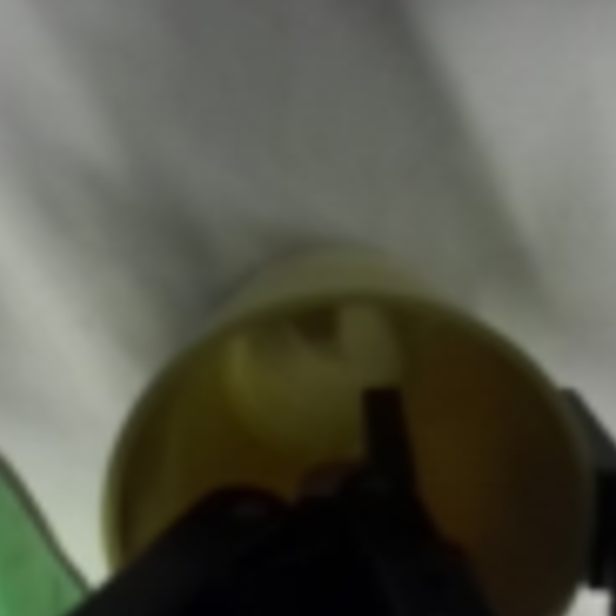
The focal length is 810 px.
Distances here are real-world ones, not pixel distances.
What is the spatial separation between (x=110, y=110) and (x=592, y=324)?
0.421 ft

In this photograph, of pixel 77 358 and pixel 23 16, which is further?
pixel 77 358

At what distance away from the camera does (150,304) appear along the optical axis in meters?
0.201

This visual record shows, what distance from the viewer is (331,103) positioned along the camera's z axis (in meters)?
0.188

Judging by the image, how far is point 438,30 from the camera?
18.4cm

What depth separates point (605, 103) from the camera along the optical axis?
0.618ft

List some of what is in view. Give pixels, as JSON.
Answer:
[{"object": "yellow cup", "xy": [344, 445]}]

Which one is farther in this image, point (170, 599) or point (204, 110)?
point (204, 110)

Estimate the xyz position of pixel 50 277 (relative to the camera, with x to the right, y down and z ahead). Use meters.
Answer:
(-0.063, -0.007, 0.200)

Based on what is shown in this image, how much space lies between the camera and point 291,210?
195 mm

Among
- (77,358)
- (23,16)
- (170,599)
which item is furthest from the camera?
(77,358)

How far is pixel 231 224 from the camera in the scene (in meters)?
0.196

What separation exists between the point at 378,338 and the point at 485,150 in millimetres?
51

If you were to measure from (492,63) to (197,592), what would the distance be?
13.9 cm

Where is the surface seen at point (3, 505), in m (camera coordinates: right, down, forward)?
(-0.076, 0.050, 0.205)

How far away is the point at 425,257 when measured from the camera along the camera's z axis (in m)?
0.198

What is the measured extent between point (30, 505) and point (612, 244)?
16.5 cm

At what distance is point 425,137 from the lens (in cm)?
19.0
